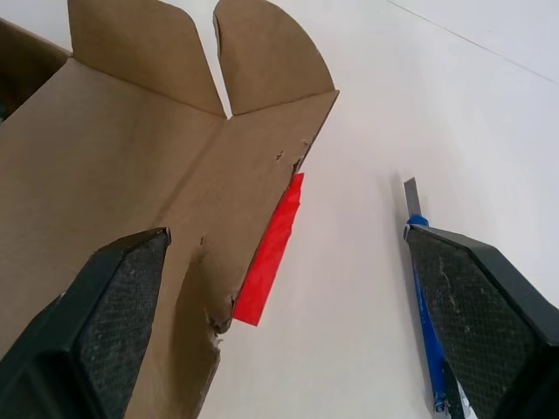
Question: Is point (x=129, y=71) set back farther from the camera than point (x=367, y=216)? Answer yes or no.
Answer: No.

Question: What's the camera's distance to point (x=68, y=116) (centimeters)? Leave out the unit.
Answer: 16.7

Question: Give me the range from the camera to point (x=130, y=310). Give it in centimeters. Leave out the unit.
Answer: 7.4

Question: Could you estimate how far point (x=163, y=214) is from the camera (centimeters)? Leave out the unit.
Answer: 15.5

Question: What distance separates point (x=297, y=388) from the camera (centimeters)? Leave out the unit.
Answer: 16.8

